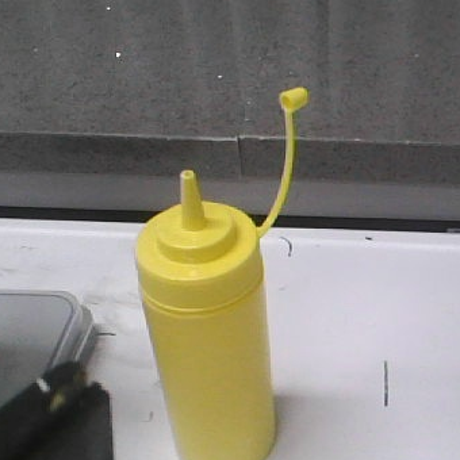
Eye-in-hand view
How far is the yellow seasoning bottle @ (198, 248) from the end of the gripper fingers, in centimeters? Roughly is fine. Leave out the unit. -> 20
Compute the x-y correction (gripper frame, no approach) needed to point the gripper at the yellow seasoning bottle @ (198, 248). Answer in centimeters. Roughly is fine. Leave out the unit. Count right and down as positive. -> -5, 5
